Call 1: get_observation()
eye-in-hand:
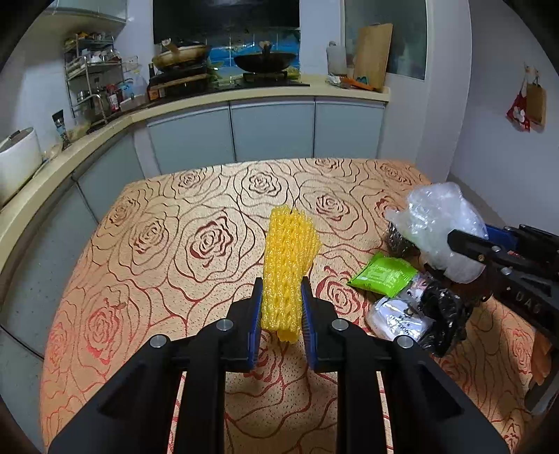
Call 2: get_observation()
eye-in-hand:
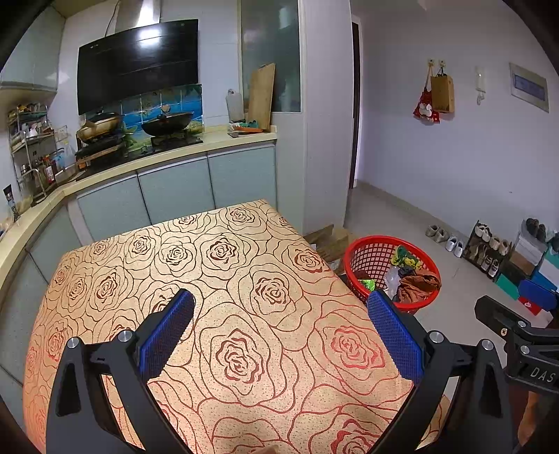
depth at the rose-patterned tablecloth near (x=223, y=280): 351 millimetres
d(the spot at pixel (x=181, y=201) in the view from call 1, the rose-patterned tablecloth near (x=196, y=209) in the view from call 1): 40 millimetres
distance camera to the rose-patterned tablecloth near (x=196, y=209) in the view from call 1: 303 millimetres
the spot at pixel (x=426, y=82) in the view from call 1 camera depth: 544 millimetres
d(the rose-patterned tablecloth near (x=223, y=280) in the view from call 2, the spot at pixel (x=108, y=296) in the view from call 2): 236 millimetres
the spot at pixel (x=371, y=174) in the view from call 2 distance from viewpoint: 2244 millimetres
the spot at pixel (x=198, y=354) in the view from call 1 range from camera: 59 millimetres
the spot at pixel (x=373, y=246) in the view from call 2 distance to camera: 456 millimetres
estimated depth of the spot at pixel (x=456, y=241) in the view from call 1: 125 millimetres
